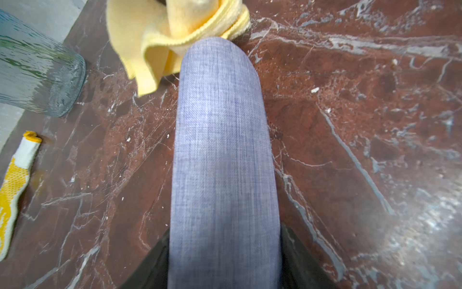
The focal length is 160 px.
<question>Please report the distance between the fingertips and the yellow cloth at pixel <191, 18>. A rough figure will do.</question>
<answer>Around 14 centimetres.</answer>
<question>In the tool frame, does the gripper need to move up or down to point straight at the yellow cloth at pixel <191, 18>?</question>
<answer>Up.</answer>
